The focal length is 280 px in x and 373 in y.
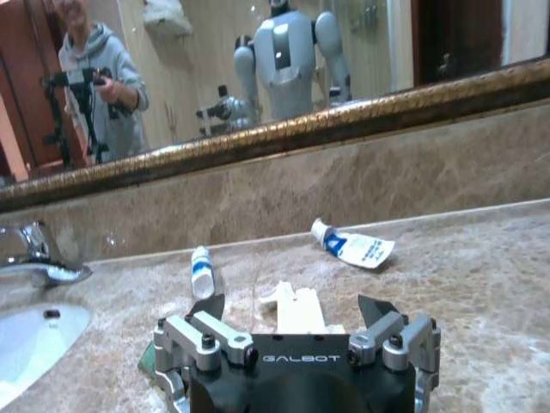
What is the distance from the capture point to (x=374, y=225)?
543 millimetres

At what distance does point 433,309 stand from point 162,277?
18.32 inches

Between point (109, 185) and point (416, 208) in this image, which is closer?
point (416, 208)

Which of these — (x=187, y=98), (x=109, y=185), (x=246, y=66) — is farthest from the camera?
(x=187, y=98)

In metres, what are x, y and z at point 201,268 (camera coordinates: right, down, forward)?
(-0.120, 0.067, 0.446)

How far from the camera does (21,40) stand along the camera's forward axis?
153.9cm

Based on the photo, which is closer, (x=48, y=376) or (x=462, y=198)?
(x=48, y=376)

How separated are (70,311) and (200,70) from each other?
6.549ft

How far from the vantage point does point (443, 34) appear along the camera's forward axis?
3.593 feet

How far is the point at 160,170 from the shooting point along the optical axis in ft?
1.974

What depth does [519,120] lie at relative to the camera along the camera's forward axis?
468 mm

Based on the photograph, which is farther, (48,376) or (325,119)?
(325,119)

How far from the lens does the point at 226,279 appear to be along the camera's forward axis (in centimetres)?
49.2

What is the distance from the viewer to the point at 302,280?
0.435 meters

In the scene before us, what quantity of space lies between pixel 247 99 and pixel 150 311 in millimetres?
958

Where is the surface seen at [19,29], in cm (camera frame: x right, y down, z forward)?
(-140.8, -75.1, 152.7)

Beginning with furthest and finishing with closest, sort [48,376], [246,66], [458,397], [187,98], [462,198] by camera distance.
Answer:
[187,98] > [246,66] > [462,198] > [48,376] > [458,397]

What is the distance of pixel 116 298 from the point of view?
1.680ft

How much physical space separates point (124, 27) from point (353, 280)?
181.3 cm

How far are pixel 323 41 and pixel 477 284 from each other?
954 mm

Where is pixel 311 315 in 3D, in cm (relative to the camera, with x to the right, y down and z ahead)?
(4.1, 9.1, 33.1)

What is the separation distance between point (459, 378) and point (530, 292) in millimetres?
149

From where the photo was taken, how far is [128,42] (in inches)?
65.01
